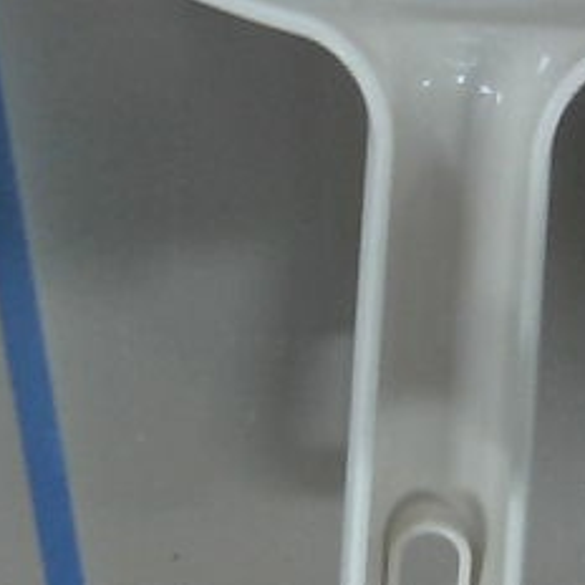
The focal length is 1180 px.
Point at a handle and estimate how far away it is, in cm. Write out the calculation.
Position in the image: (467, 107)
Edges: (350, 423), (529, 427)
Span in the image = √((529 - 350)² + (427 - 423)²) = 179 px
Real span ≈ 3.1 cm
Distance from the camera = focal length · real span / span in the image = 1180 · 3.1 / 179 = 20.4 cm
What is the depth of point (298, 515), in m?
0.29
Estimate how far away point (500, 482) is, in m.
0.20
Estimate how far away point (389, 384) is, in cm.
20.8
